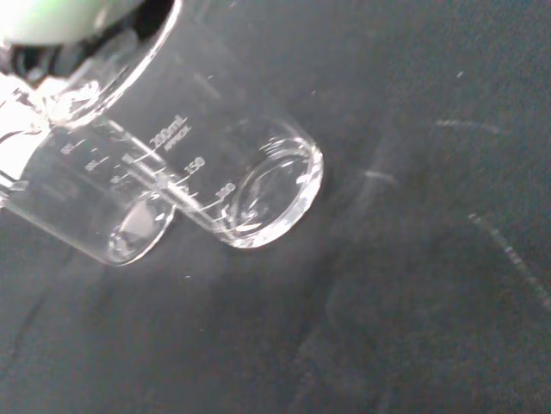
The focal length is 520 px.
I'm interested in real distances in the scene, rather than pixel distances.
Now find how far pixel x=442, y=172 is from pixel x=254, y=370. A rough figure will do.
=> approx. 0.10 m
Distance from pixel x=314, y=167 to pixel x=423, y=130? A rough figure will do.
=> approx. 0.05 m
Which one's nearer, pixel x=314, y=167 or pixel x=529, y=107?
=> pixel x=529, y=107
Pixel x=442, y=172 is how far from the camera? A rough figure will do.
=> approx. 0.19 m
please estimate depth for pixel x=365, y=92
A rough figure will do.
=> approx. 0.25 m
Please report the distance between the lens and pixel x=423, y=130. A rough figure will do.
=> approx. 0.21 m
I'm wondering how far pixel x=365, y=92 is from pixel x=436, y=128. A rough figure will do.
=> approx. 0.05 m
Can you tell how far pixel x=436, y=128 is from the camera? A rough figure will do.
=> approx. 0.21 m
